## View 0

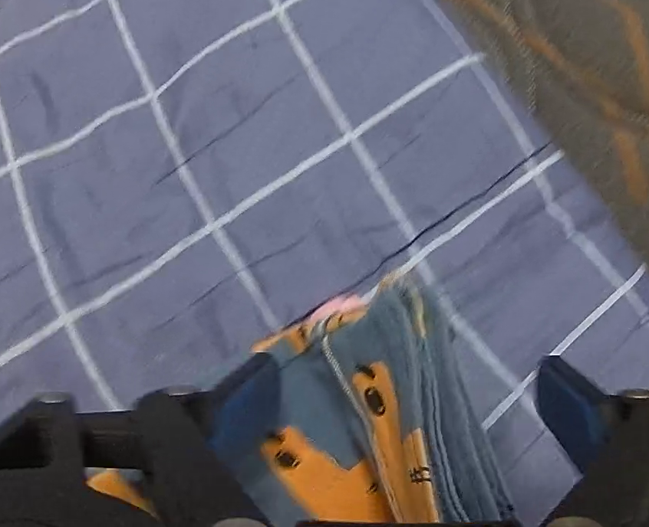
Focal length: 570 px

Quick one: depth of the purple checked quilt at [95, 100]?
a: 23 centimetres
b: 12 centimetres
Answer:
a
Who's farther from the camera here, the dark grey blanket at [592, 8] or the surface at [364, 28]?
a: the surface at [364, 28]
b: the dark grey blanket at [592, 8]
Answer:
b
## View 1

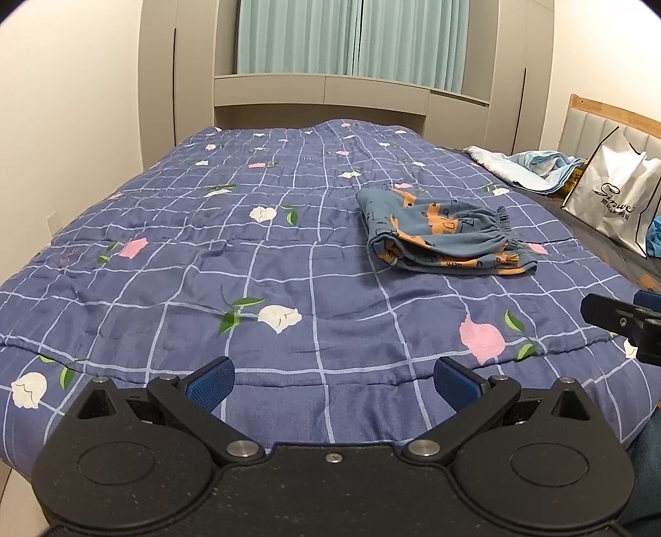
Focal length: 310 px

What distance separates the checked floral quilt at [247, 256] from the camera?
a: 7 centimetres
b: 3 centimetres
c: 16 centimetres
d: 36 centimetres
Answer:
d
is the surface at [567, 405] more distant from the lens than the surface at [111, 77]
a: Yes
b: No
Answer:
b
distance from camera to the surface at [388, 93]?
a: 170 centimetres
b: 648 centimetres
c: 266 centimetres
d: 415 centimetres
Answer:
a
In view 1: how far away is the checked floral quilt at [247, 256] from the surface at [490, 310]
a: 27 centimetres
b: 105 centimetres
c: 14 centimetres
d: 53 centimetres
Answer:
a
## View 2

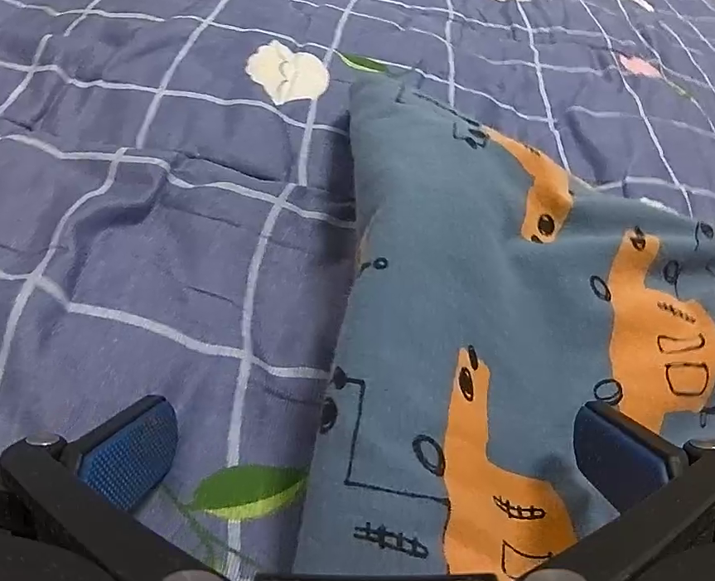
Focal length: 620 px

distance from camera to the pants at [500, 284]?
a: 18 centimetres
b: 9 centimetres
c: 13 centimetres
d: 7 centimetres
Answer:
a
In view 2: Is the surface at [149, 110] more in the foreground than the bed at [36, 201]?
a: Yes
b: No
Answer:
b
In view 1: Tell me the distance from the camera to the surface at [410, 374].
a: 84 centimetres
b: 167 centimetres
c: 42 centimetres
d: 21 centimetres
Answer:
d
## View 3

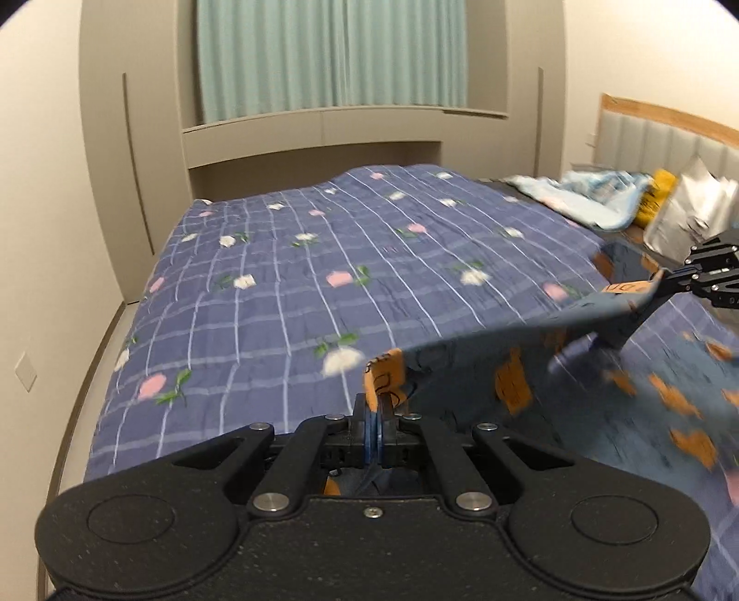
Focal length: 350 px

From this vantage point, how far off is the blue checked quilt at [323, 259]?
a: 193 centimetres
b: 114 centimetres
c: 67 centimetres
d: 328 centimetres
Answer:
c
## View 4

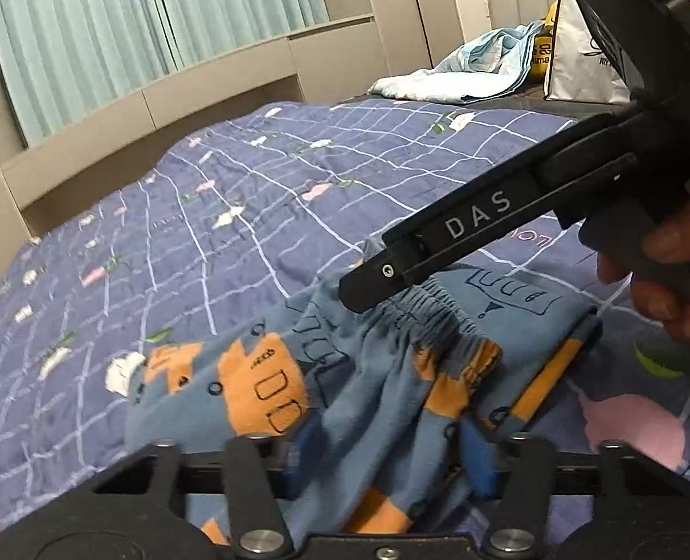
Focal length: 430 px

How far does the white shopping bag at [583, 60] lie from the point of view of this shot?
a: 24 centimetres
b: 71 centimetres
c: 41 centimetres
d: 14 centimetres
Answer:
b
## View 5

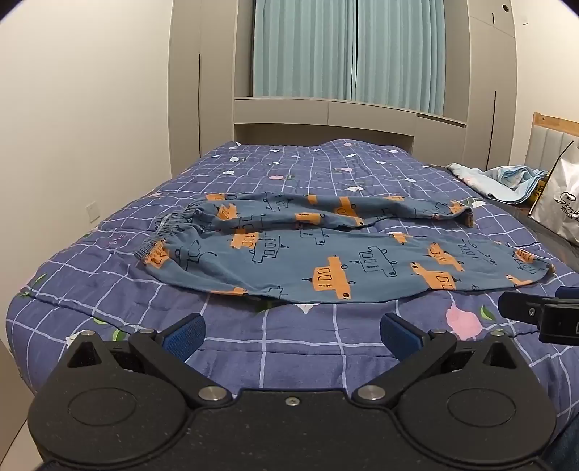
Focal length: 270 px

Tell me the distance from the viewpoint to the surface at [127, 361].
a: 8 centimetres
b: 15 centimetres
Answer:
a
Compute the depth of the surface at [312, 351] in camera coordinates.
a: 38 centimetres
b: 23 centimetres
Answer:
b
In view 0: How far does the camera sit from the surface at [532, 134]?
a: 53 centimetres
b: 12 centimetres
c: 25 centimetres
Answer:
c
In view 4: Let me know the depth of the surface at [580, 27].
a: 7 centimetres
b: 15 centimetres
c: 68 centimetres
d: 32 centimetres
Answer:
c
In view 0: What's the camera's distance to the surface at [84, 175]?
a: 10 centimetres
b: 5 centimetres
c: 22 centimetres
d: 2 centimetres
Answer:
c
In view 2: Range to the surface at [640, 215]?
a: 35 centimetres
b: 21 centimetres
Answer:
b
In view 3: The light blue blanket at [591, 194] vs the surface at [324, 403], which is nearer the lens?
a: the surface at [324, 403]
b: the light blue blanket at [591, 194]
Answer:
a
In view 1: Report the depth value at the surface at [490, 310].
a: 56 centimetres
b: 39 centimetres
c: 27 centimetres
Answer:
c
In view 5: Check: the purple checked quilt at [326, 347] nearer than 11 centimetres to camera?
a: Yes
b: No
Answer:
b
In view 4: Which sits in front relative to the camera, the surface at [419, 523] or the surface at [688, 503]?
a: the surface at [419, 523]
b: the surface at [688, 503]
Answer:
b
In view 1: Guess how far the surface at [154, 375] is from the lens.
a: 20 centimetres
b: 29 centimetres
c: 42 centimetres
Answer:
a
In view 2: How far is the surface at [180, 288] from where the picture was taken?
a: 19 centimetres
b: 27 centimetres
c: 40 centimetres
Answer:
a
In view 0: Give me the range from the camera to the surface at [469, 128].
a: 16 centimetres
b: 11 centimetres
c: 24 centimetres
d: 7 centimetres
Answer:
c
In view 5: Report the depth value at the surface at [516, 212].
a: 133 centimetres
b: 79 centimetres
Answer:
b
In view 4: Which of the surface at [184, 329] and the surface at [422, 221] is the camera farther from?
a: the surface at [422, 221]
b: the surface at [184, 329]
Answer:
b
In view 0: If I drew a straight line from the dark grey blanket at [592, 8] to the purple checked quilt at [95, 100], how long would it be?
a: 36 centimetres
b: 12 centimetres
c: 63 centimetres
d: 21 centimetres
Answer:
a
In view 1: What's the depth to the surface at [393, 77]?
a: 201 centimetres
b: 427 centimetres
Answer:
a
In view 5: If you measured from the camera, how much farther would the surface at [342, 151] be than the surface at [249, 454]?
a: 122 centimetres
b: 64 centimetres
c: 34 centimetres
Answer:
a
